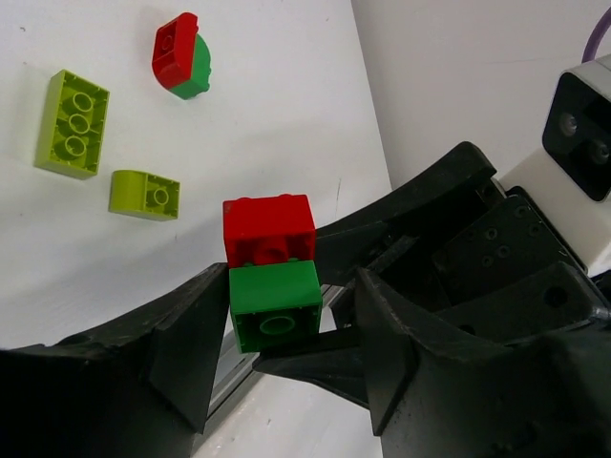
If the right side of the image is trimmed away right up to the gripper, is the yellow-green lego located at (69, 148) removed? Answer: No
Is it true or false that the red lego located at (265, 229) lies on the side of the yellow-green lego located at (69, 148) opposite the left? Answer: True
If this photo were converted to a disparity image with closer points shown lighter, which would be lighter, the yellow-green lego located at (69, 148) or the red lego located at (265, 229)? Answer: The red lego
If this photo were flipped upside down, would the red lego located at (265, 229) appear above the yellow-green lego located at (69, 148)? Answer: Yes
